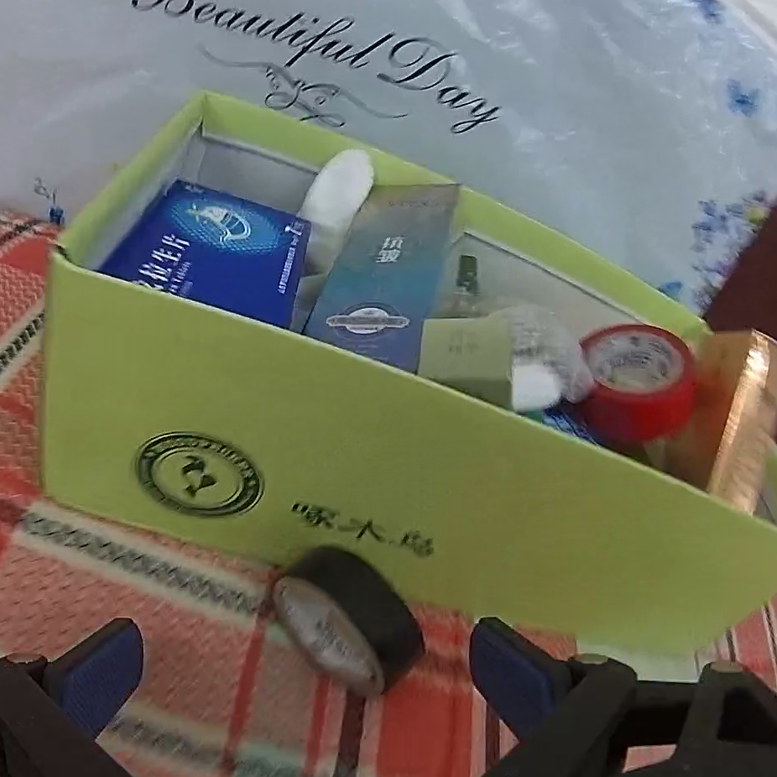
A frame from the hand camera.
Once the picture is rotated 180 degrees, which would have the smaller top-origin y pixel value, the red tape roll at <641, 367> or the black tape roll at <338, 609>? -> The black tape roll.
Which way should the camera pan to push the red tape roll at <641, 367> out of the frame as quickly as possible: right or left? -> Left.
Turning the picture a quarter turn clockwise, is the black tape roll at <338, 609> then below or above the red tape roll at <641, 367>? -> Above.
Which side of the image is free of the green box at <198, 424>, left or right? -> Right.
